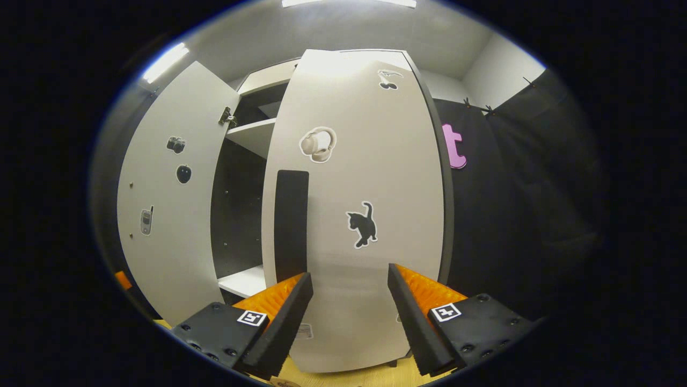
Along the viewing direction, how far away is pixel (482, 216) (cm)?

66.1

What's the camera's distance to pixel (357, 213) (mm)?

233

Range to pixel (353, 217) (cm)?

23.2

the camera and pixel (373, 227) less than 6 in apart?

no

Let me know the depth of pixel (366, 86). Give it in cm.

26.3

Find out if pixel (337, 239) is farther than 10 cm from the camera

yes

